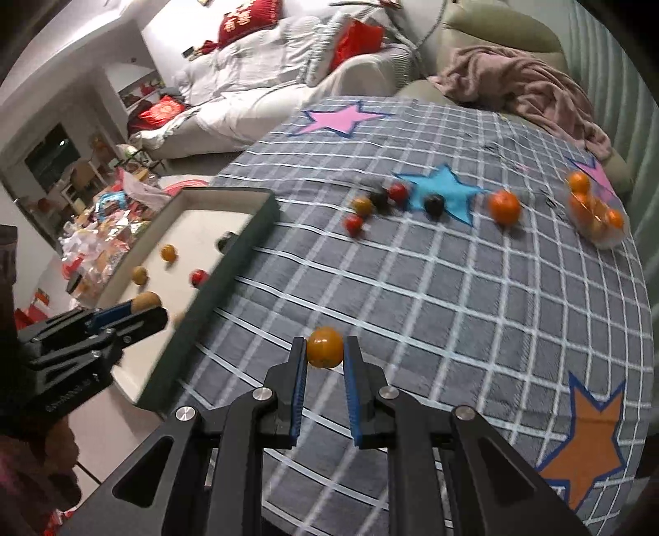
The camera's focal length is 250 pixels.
Question: How far is the spot at pixel [453, 245] from where the picture was taken? Answer in a sentence.
Answer: The camera sees the spot at pixel [453, 245] at a depth of 0.232 metres.

Question: Checking: how far is the spot at pixel [162, 384] from my camera right now? Answer in a sentence.
Answer: From where the picture was taken, the spot at pixel [162, 384] is about 0.194 metres away.

Question: Where along the depth axis is the spot at pixel [442, 143], counting from the camera? Answer in a sentence.
Answer: The picture puts the spot at pixel [442, 143] at a depth of 0.344 metres.

Question: How far does the camera sit from the spot at pixel [358, 285]? Answer in a sentence.
Answer: The spot at pixel [358, 285] lies at roughly 0.231 metres from the camera.

Question: How far is the spot at pixel [342, 413] to the spot at pixel [288, 257]? Answer in a sentence.
Answer: Measured point to point, the spot at pixel [342, 413] and the spot at pixel [288, 257] are 0.165 metres apart.

